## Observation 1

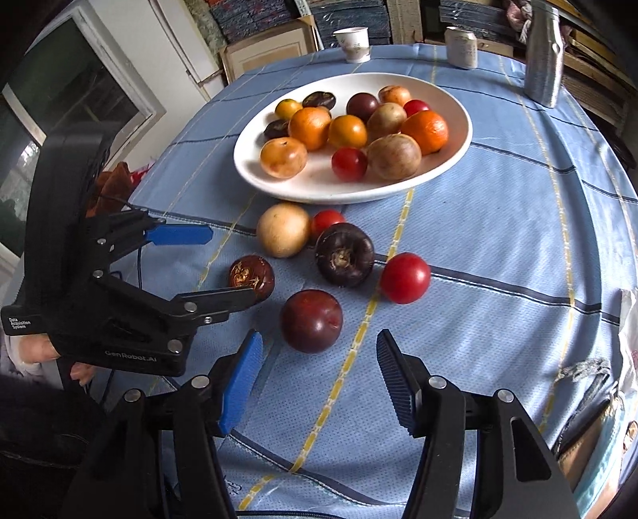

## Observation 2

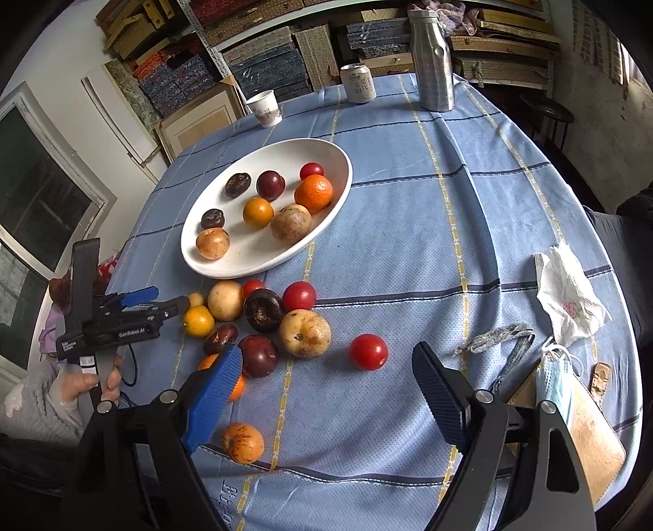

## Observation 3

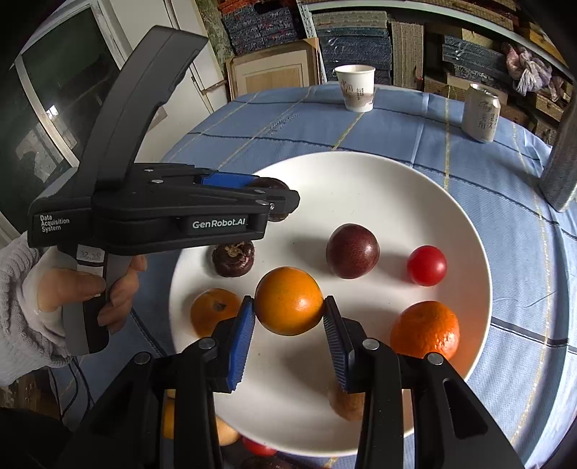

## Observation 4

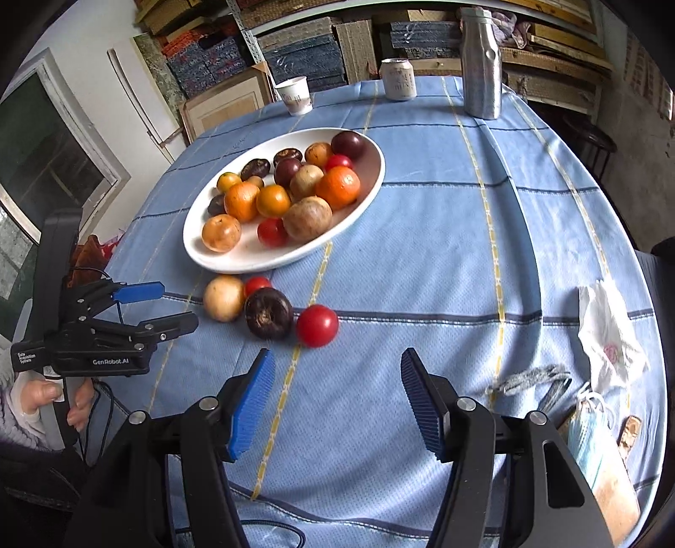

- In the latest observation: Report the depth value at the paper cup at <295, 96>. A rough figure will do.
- 438 mm
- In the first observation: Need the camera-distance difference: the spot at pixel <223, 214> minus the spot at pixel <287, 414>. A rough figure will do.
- 104 mm
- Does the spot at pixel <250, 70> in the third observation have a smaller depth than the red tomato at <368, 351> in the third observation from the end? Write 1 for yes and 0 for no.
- 0
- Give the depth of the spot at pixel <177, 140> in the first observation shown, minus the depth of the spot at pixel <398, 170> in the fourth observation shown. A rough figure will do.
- 120 mm
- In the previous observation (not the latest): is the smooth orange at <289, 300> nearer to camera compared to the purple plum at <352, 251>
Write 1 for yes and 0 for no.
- 1
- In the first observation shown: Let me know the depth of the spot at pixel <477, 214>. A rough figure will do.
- 169 mm
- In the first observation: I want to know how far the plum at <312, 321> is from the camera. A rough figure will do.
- 137 mm
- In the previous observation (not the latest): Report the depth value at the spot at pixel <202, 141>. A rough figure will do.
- 400 mm
